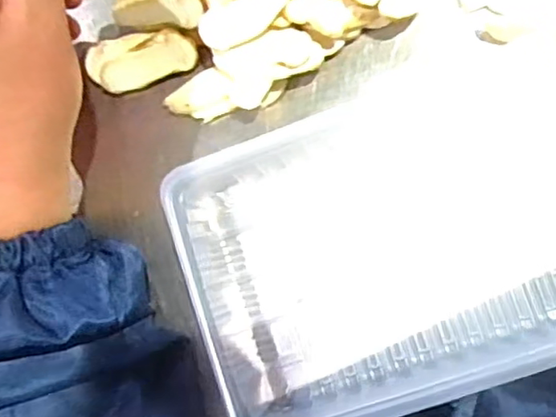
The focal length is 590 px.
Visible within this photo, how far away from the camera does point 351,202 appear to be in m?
0.31

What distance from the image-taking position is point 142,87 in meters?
0.34

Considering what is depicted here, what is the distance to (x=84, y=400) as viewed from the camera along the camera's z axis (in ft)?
0.92

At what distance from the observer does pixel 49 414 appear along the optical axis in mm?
278

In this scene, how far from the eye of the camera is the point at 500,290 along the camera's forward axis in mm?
284

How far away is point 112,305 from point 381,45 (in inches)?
7.27

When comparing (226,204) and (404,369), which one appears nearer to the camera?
(404,369)

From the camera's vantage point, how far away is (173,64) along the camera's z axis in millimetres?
327

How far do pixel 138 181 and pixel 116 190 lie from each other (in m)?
0.01

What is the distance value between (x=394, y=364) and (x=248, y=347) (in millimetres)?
76

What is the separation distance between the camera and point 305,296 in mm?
315

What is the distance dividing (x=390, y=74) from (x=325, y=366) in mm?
157

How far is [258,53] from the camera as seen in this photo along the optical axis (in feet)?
0.99

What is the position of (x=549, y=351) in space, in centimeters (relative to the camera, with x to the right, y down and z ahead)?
(12.8, 6.8, 26.4)

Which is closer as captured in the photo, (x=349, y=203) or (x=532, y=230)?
(x=532, y=230)

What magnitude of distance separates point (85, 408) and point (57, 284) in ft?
0.18

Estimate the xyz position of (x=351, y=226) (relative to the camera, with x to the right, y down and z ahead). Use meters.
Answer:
(0.040, 0.009, 0.310)

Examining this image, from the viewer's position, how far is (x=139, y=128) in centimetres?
34.1

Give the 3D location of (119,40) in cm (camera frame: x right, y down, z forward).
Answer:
(-8.3, -9.0, 32.8)

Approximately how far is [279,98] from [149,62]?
72mm
